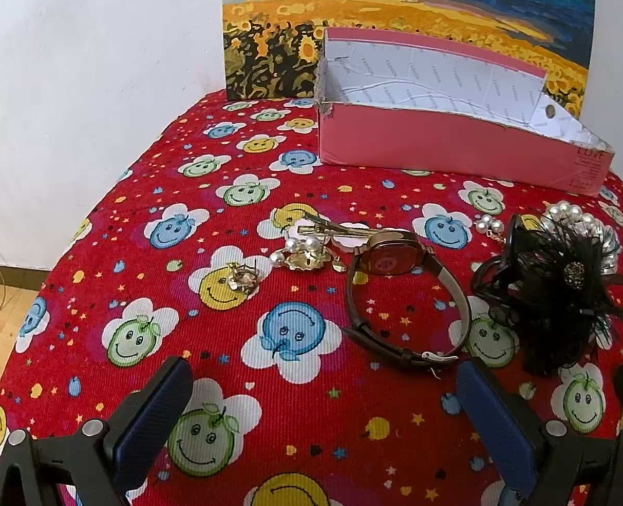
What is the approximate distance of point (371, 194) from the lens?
0.200 metres

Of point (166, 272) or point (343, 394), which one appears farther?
point (166, 272)

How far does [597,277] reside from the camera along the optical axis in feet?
0.304

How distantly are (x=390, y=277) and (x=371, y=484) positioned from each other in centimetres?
9.7

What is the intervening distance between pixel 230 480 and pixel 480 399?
8.9 centimetres

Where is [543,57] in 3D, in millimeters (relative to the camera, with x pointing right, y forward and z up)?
(301, 273, 266)

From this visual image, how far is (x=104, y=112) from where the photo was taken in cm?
42.5

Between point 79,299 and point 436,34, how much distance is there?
1.397 feet

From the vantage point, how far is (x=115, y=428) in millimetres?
63

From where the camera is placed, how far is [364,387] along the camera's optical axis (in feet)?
0.367

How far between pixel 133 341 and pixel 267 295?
0.069 m

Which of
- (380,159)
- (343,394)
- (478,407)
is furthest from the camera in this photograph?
(380,159)

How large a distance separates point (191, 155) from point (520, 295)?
26.0 cm

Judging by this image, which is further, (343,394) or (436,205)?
(436,205)

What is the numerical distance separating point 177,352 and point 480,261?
16.0cm

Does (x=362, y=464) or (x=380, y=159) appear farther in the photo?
(x=380, y=159)

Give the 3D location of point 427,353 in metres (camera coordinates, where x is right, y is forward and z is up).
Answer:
(0.044, 0.111, -0.038)

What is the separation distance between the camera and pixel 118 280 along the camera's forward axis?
0.503 ft

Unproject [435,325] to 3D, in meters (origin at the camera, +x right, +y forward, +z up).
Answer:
(0.055, 0.131, -0.032)

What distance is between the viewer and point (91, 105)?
413 millimetres

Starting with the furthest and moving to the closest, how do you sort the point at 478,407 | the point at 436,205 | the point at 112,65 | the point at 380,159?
1. the point at 112,65
2. the point at 380,159
3. the point at 436,205
4. the point at 478,407

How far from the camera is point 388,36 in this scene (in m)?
0.278

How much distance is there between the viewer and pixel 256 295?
147mm
